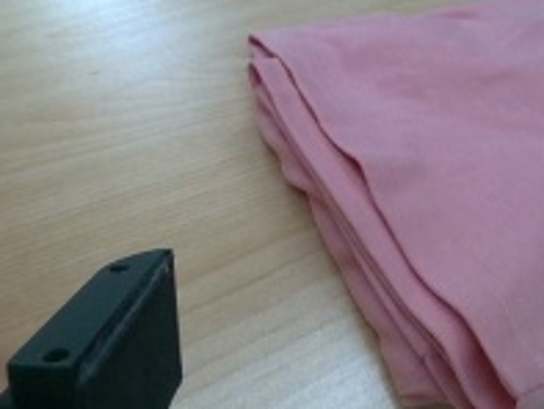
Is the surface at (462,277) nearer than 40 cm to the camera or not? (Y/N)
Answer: Y.
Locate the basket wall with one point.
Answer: Not found.
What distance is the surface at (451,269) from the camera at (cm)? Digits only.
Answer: 16.8
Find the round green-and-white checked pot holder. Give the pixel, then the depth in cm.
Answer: Round green-and-white checked pot holder not found.
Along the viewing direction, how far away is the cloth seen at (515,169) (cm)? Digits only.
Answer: 20.0
